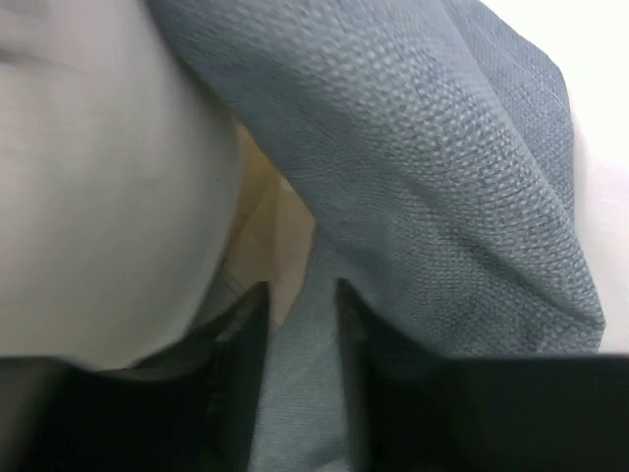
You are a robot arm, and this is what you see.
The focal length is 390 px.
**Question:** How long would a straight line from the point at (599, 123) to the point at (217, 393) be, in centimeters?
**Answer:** Just about 22 cm.

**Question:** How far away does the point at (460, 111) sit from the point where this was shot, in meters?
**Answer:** The depth is 0.11 m.

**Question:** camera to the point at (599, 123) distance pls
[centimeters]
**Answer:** 19 cm from the camera.

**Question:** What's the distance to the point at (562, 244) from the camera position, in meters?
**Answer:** Depth: 0.13 m.

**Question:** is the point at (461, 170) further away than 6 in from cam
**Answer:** No.

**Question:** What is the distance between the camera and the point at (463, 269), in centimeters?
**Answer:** About 14 cm.

